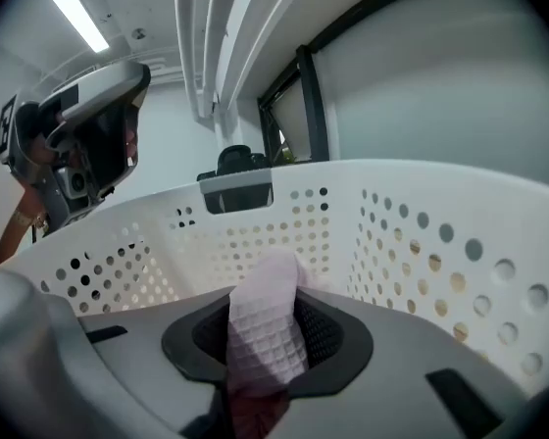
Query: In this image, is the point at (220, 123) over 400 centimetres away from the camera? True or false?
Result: false
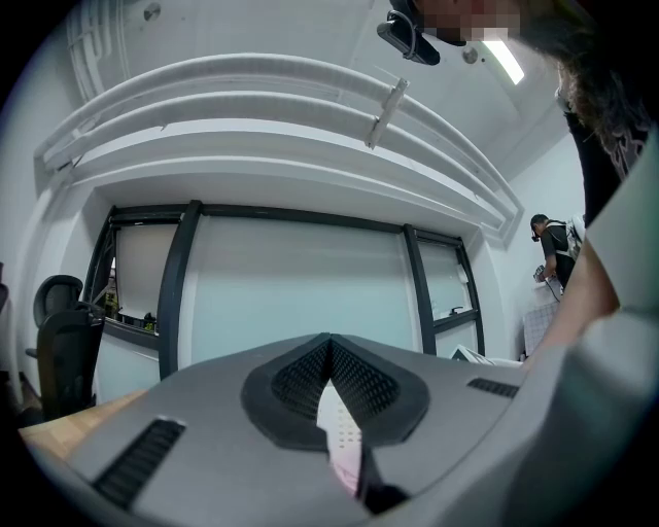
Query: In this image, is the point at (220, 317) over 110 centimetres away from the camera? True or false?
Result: false
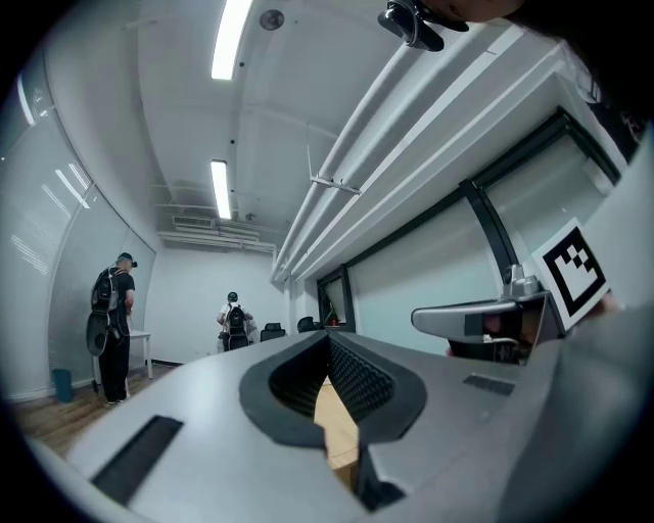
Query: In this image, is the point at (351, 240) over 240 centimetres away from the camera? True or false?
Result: false
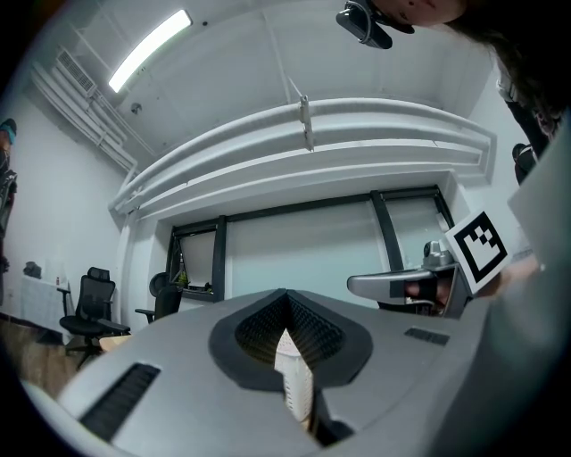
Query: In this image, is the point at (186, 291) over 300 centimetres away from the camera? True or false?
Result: false
